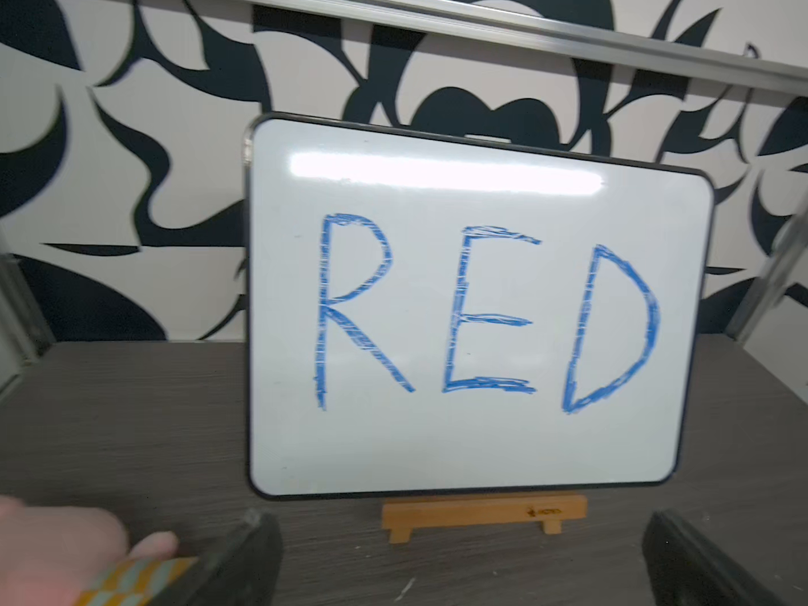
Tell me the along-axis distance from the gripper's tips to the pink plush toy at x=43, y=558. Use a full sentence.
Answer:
The forward distance from the fingertips along the gripper's pointing direction to the pink plush toy at x=43, y=558 is 9.4 cm.
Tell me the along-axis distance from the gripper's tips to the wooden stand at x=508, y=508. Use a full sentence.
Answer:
The forward distance from the fingertips along the gripper's pointing direction to the wooden stand at x=508, y=508 is 18.5 cm.
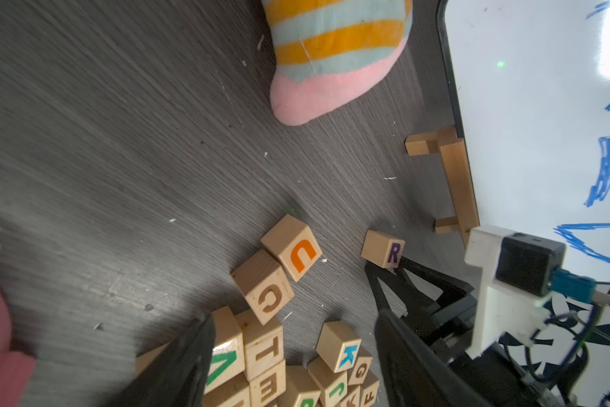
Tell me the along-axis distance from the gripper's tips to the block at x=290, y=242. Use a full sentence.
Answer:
The forward distance from the fingertips along the gripper's pointing direction to the block at x=290, y=242 is 6.3 cm.
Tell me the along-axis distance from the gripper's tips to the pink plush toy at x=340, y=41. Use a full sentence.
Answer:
The forward distance from the fingertips along the gripper's pointing direction to the pink plush toy at x=340, y=41 is 5.9 cm.
